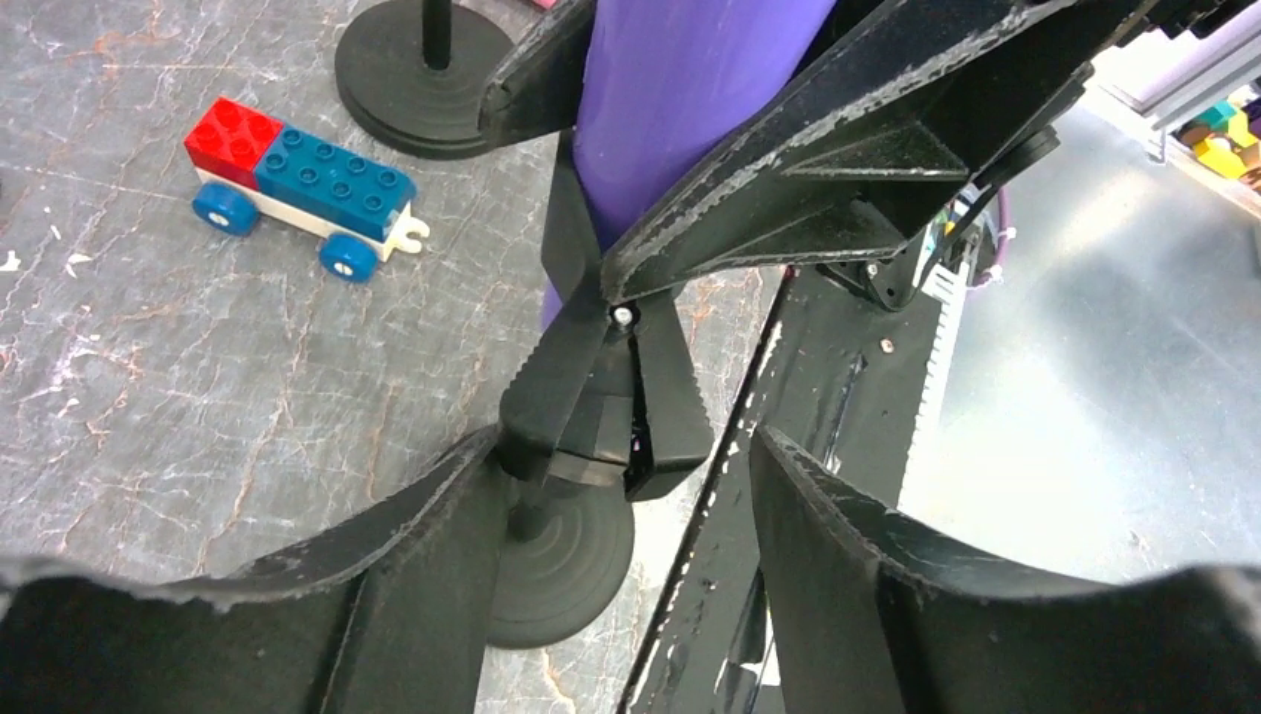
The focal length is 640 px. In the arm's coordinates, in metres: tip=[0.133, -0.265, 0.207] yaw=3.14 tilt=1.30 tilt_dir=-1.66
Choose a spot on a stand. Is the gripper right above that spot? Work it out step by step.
Stand: pixel (414, 73)
Where the gripper would land: (632, 439)
Error right in the image ≈ -0.085 m
Error up in the image ≈ 0.265 m
Image right, in the arm's axes = (cos(yaw), sin(yaw)) = (cos(3.14), sin(3.14)) = (-1.000, 0.002)
Image up, in the arm's axes = (-sin(yaw), cos(yaw)) = (-0.002, -1.000)
Move = error right · image right + error up · image up = -0.085 · (-1.000, 0.002) + 0.265 · (-0.002, -1.000) = (0.084, -0.265) m
New position = tip + move = (0.133, -0.265) + (0.084, -0.265) = (0.217, -0.530) m
Length of the move = √(0.084² + (-0.265)²) = 0.278 m
Lined up (within 0.02 m)? 0.278 ≥ 0.02, so no
